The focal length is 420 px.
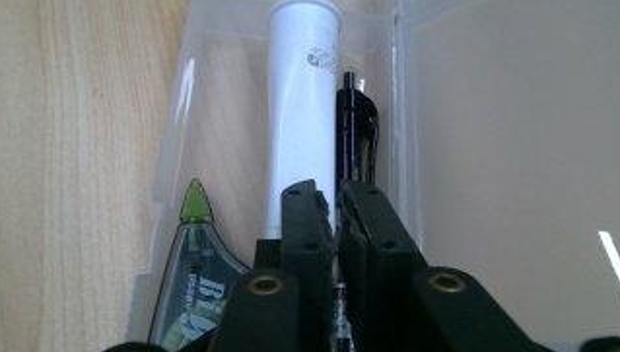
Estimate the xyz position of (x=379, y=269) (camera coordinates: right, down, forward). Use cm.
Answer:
(1.3, 1.7, 7.8)

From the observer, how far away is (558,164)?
0.16 metres

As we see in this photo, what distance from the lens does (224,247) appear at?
11.1 cm

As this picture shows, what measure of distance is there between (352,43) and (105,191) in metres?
0.10

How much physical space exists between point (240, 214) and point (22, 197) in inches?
2.75

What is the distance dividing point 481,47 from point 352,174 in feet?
0.29

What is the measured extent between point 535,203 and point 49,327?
0.540 feet

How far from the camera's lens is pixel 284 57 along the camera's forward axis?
130 millimetres

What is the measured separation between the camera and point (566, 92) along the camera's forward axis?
173 mm

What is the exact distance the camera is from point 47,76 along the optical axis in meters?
0.15

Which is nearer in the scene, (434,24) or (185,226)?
(185,226)

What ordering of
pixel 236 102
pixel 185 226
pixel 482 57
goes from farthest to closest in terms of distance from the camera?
pixel 482 57 → pixel 236 102 → pixel 185 226

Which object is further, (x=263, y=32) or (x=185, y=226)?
(x=263, y=32)

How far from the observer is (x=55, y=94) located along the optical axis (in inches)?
5.67

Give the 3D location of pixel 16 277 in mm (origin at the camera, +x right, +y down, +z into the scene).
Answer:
(-89, 31, 122)

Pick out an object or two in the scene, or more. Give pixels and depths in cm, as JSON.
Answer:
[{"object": "white tube", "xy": [300, 98], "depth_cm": 12.7}, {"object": "dark pen", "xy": [356, 117], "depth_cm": 13.3}, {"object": "green-tipped correction-tape dispenser", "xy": [189, 273], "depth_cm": 10.5}, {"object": "case tray", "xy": [203, 69], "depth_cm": 15.5}]

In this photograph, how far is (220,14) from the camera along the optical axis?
0.16m

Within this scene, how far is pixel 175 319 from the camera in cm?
9.6
